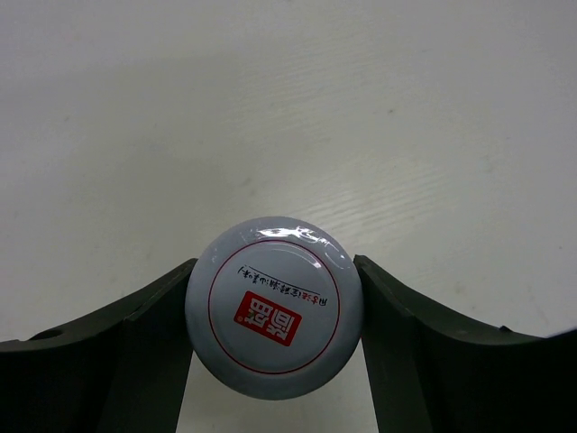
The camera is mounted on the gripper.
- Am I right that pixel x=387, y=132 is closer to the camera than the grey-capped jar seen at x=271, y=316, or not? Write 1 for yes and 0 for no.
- 0
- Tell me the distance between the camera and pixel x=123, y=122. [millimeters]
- Relative to the camera, pixel x=123, y=122 sits at a depth of 235 millimeters.
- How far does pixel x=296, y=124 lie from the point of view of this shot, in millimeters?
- The depth of pixel x=296, y=124 is 232 millimeters.
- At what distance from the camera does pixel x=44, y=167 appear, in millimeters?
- The z-distance from the camera to pixel x=44, y=167 is 231 millimeters.
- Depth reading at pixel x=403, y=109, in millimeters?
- Seen from the camera, pixel x=403, y=109 lies at a depth of 233 millimeters.
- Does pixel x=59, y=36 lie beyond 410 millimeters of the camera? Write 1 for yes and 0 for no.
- 0
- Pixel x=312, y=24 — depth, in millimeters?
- The picture puts pixel x=312, y=24 at a depth of 244 millimeters.
